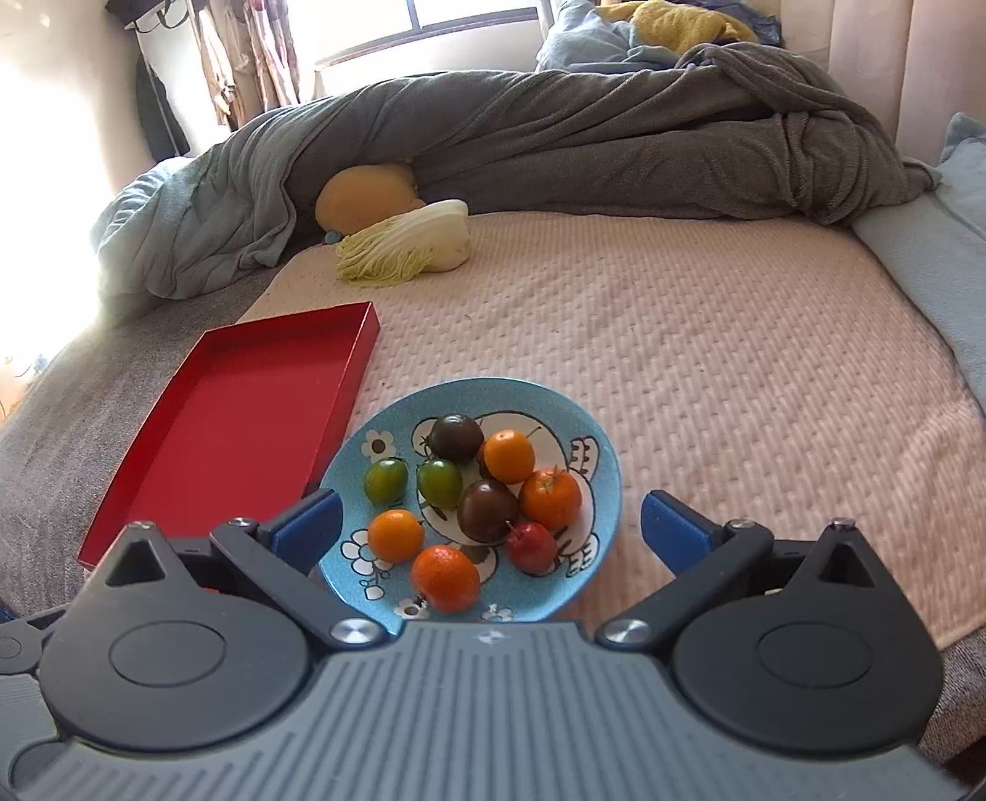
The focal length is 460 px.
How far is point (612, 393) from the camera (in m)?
0.36
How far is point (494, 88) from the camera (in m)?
0.61
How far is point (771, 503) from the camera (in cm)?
25.5
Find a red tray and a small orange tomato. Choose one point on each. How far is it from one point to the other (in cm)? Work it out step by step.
Red tray: at (248, 424), depth ≈ 41.1 cm
Small orange tomato: at (549, 496), depth ≈ 26.8 cm
Difference across the image ≈ 27.6 cm
Depth difference = 41.1 − 26.8 = 14.3 cm
Distance = √(difference across the image² + depth difference²) = √(27.6² + 14.3²) = 31.1 cm
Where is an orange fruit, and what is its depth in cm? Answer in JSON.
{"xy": [443, 574], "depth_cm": 23.4}
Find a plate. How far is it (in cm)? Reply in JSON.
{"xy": [562, 432], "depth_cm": 32.3}
